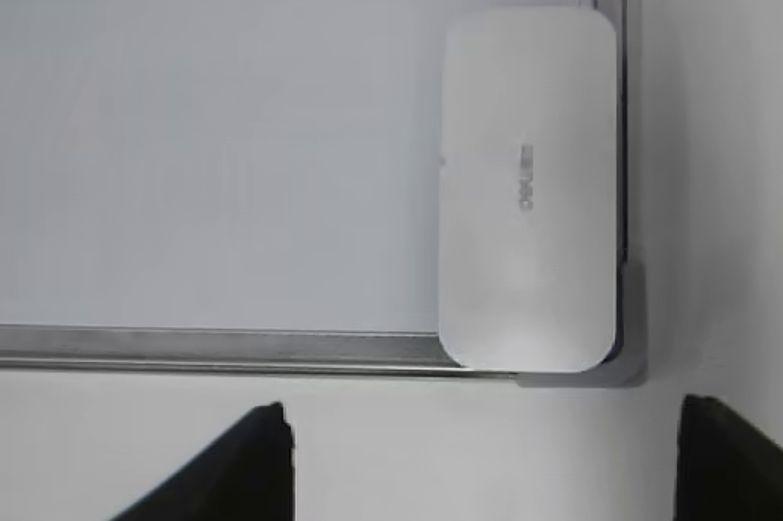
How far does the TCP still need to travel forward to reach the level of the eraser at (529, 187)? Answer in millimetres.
about 177 millimeters
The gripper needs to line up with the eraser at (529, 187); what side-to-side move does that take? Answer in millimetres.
22 millimeters to the right
